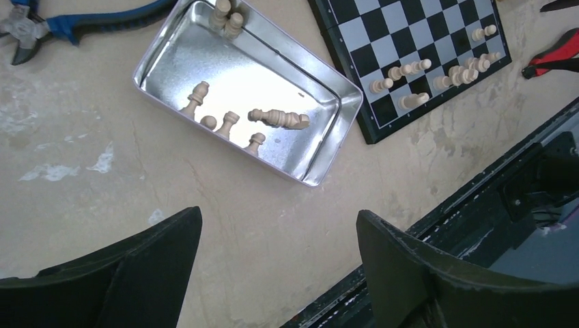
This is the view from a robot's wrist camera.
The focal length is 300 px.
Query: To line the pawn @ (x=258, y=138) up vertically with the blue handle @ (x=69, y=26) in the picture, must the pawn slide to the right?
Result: No.
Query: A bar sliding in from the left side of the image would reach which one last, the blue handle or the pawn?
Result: The pawn.
